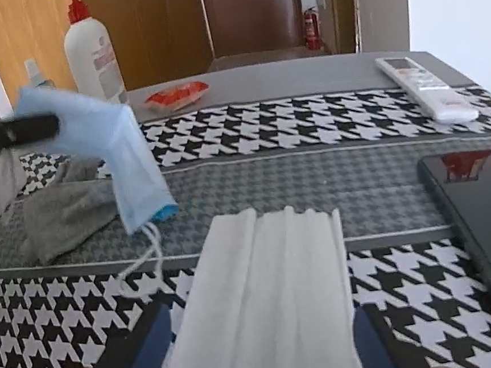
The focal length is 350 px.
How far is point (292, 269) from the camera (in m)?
0.180
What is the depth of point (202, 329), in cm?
16.3
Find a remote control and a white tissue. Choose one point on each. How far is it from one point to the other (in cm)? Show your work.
Remote control: at (432, 93), depth ≈ 29.9 cm
White tissue: at (265, 337), depth ≈ 15.5 cm
Gap in the image plane ≈ 24.4 cm
Depth gap = 29.9 − 15.5 = 14.4 cm
Straight-line distance = √(gap in the image plane² + depth gap²) = √(24.4² + 14.4²) = 28.3 cm
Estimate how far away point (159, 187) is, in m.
0.223
